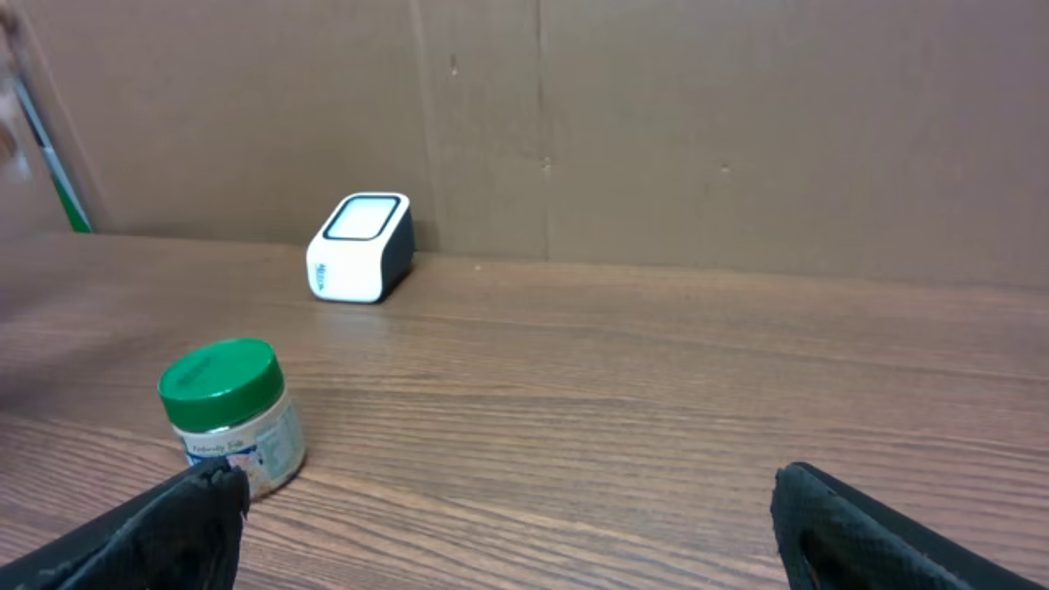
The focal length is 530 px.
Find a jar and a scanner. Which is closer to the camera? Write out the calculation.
Jar: at (233, 417), depth ≈ 30.3 cm
Scanner: at (363, 246), depth ≈ 55.8 cm
Comparison: 30.3 < 55.8
Closer to the camera: jar
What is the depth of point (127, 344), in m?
0.525
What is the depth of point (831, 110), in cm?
50.0
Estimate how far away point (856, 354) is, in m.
0.437
